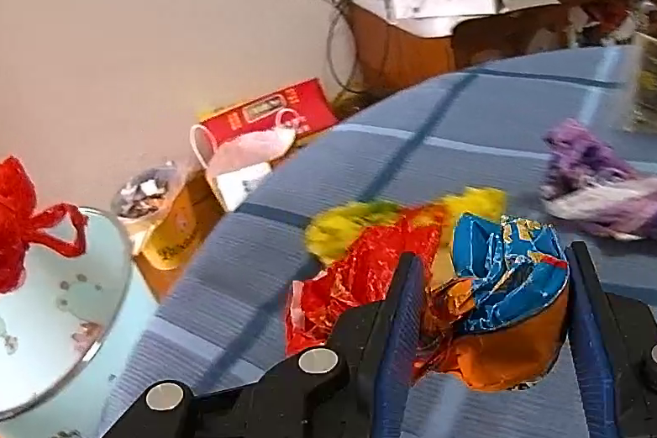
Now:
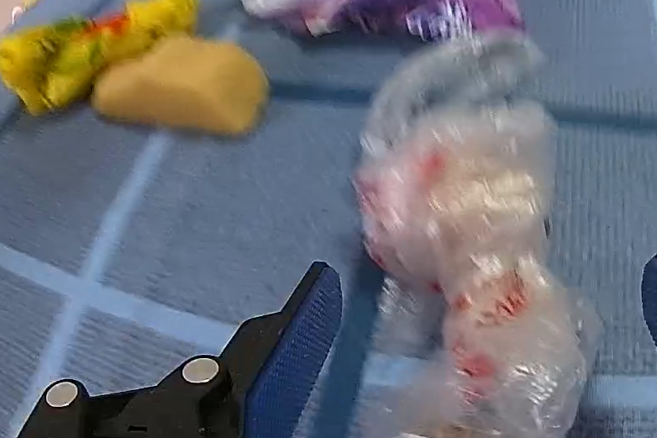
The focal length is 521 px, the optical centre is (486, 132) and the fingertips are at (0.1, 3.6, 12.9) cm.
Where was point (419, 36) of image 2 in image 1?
out of view
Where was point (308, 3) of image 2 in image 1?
[613, 215]
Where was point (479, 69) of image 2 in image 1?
out of view
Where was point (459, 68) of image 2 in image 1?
out of view
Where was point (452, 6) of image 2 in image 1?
out of view
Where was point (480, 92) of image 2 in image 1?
out of view
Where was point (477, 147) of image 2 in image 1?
out of view
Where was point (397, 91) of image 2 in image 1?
out of view
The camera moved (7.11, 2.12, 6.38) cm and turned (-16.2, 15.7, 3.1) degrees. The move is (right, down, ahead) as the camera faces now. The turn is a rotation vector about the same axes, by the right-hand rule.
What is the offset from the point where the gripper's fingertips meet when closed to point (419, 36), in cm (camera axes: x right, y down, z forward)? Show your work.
Match in image 1: out of view, so can't triangulate
Estimated depth ≈ 21.8 cm
Right of the camera = (x - centre x) · depth / focal length = (419 - 486) · 21.8 / 521 = -2.8 cm
Down from the camera = (y - centre y) · depth / focal length = (36 - 132) · 21.8 / 521 = -4.0 cm
From the fingertips = (right, down, depth) - fingertips = (-2.8, -4.0, 21.8) - (0.1, 3.6, 12.9) = (-2.9, -7.6, 8.9) cm
Would the fingertips close on that exact spot? no
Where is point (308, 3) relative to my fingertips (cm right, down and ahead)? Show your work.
Match in image 1: (613, 215)
Lens distortion: too large to triangulate
Estimated depth ≈ 21.7 cm
Right of the camera ≈ -7.9 cm
Down from the camera ≈ -5.7 cm
From the fingertips = (right, down, depth) - fingertips = (-7.9, -5.7, 21.7) - (0.1, 3.6, 12.9) = (-8.0, -9.3, 8.8) cm
Would the fingertips close on that exact spot? no
